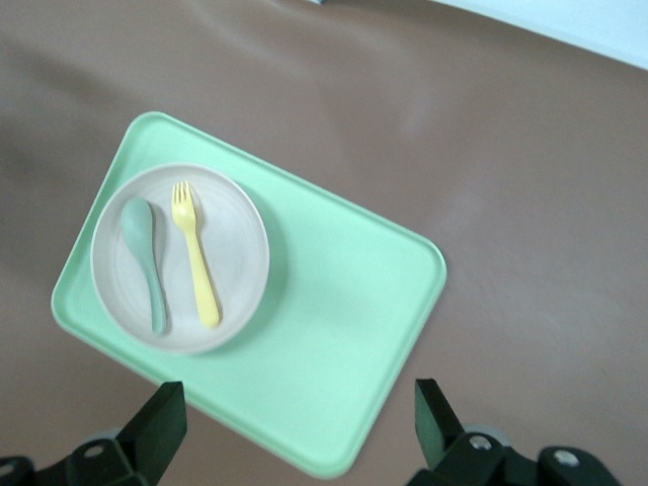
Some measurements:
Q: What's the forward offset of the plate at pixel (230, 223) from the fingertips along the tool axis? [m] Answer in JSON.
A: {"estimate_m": 0.264}
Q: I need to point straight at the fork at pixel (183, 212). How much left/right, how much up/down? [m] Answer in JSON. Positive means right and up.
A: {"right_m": -0.135, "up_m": 0.065}
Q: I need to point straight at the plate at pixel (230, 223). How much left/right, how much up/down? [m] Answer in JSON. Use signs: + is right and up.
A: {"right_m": -0.089, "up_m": 0.053}
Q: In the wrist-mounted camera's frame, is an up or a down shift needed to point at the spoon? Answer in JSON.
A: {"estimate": "up"}
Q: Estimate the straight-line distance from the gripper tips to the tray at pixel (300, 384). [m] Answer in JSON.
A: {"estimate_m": 0.258}
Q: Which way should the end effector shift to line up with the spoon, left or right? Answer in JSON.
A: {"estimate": "left"}
